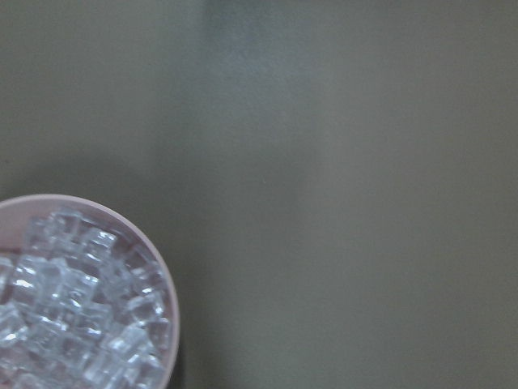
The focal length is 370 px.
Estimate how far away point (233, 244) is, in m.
0.377
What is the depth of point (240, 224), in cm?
37.9
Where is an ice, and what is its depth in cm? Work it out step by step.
Location: (13, 328)
Opposite edges: (13, 304), (13, 344)
Apparent size = 344 - 304 = 40 px
True size ≈ 3.1 cm
Depth = focal length * true size / apparent size = 370 * 3.1 / 40 = 28.7 cm
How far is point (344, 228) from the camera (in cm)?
38.4
